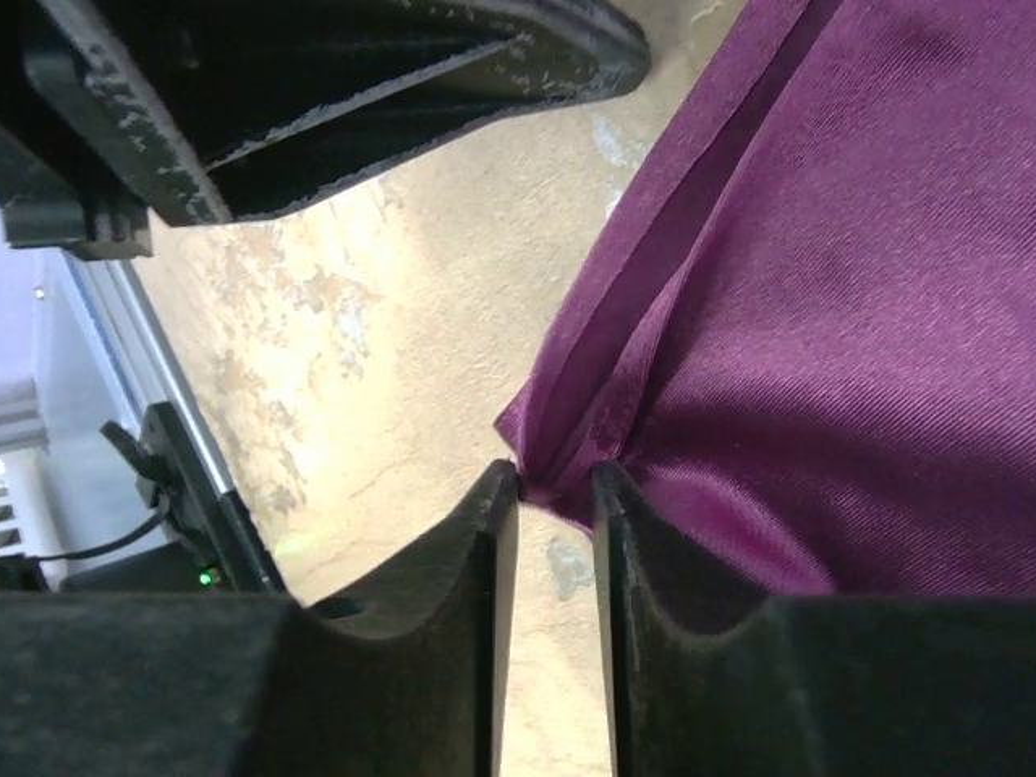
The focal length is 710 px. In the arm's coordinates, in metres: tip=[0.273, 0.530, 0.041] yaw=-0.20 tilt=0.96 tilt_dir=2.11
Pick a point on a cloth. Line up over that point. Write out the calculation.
Cloth: pixel (889, 356)
Going straight down, the gripper lands at: (577, 463)
Gap right in the picture ≈ 0.060 m
Gap up in the picture ≈ 0.031 m
Picture right, in the arm's axes = (cos(yaw), sin(yaw)) = (cos(-0.20), sin(-0.20)) = (0.980, -0.199)
Picture up, in the arm's axes = (-sin(yaw), cos(yaw)) = (0.199, 0.980)
Move = gap right · picture right + gap up · picture up = 0.060 · (0.980, -0.199) + 0.031 · (0.199, 0.980) = (0.065, 0.018) m
New position = tip + move = (0.273, 0.530) + (0.065, 0.018) = (0.338, 0.548) m
Length of the move = √(0.065² + 0.018²) = 0.067 m
Already lined up (within 0.02 m)? 0.067 ≥ 0.02, so no
